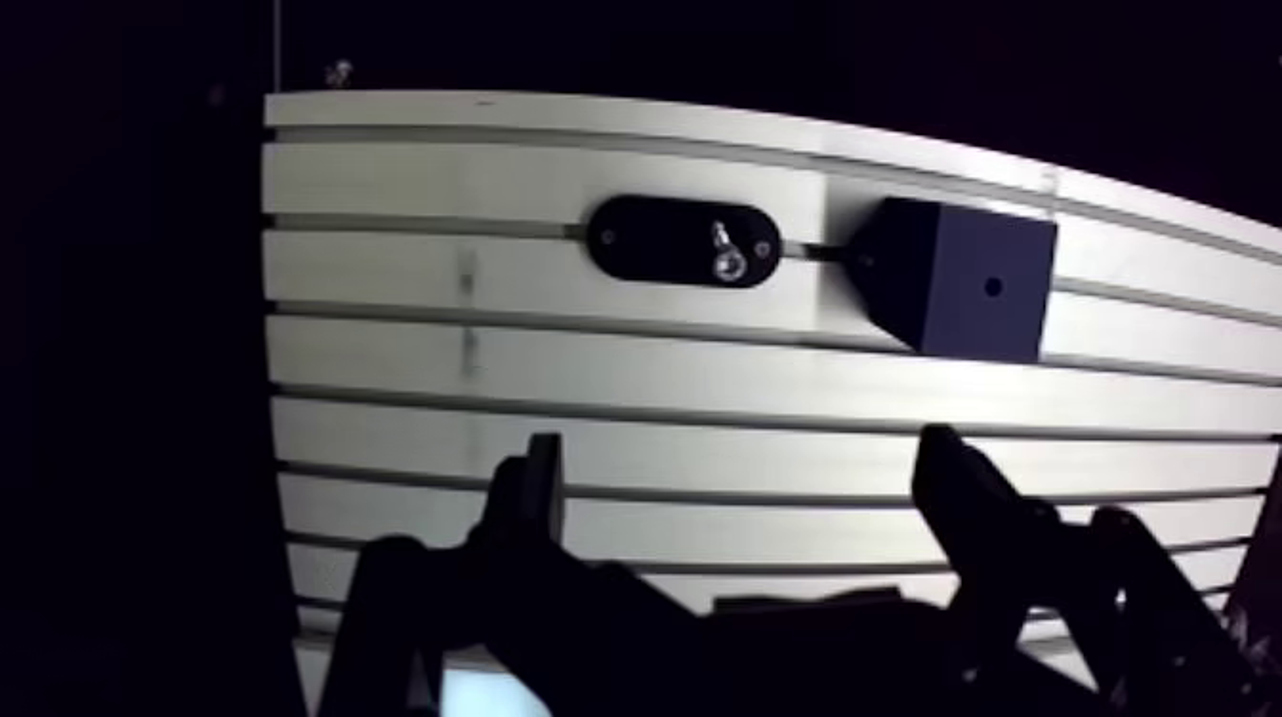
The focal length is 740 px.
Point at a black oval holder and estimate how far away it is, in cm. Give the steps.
Position in the image: (683, 241)
Edge pixels: (583, 234), (781, 248)
Span in pixels = √((781 - 583)² + (248 - 234)²) = 198 px
True span ≈ 10.6 cm
Distance = focal length · true span / span in pixels = 740 · 10.6 / 198 = 39.6 cm
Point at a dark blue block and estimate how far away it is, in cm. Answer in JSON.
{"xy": [962, 283], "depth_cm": 32.9}
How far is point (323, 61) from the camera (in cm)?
36.2
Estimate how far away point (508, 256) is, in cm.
39.1
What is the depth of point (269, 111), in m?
0.364
